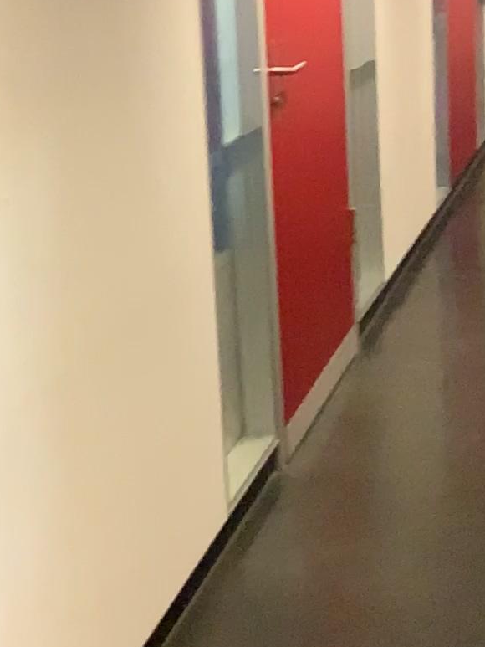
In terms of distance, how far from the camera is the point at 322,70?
155 inches

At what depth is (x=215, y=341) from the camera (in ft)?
10.0

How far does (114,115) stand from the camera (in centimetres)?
243

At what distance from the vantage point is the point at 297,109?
375cm

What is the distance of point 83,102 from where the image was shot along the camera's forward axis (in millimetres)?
2284

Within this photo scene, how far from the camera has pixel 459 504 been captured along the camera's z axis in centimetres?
340

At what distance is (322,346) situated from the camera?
159 inches
